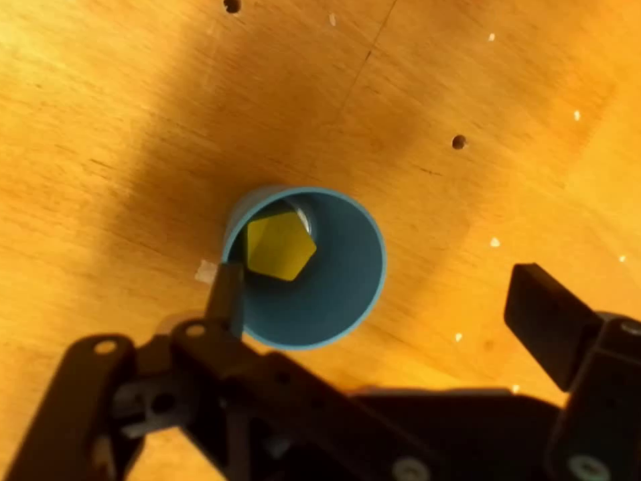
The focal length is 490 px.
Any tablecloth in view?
No
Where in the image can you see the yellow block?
280,246
